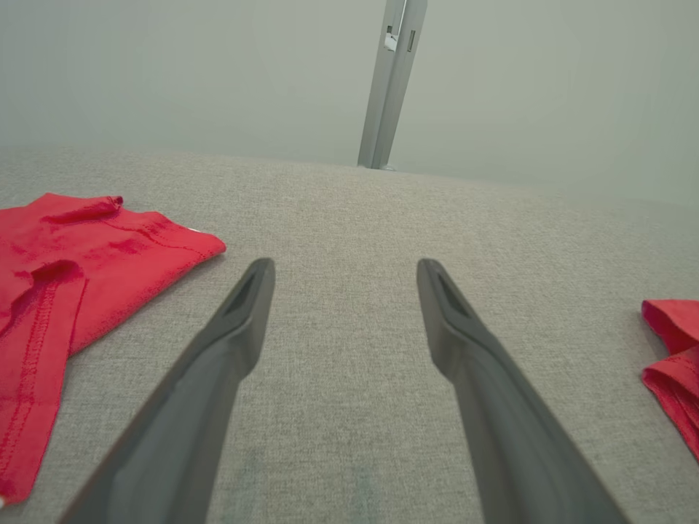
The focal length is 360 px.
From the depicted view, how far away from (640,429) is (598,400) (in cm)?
2.4

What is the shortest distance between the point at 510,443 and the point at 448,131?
78.4 cm

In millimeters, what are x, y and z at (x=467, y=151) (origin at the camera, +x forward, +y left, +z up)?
(792, -265, 248)

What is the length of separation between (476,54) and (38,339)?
77.7cm

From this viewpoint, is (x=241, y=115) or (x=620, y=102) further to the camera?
(x=620, y=102)

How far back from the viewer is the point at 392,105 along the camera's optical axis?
704 millimetres

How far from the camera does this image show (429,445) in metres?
0.175

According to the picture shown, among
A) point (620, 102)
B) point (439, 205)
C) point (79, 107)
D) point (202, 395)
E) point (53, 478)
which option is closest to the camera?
point (202, 395)

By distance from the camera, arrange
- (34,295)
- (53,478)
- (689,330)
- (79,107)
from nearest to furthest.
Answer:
(53,478) < (34,295) < (689,330) < (79,107)

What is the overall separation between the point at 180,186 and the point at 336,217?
14.7 centimetres

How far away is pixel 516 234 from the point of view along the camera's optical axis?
1.117 ft

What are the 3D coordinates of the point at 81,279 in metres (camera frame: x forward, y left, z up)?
(0.194, 0.153, -0.010)

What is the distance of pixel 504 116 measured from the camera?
29.58 inches

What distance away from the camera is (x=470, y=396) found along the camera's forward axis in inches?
2.87

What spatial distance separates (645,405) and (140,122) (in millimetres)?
792

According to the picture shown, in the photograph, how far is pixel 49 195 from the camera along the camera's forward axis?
0.256 m

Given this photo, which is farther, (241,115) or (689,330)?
(241,115)

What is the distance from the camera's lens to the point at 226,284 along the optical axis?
22.7cm

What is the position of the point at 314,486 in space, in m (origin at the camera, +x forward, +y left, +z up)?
(0.154, 0.015, -0.097)

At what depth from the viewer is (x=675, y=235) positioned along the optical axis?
16.73 inches

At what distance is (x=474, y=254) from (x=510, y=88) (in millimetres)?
588

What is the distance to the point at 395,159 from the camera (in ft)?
2.565
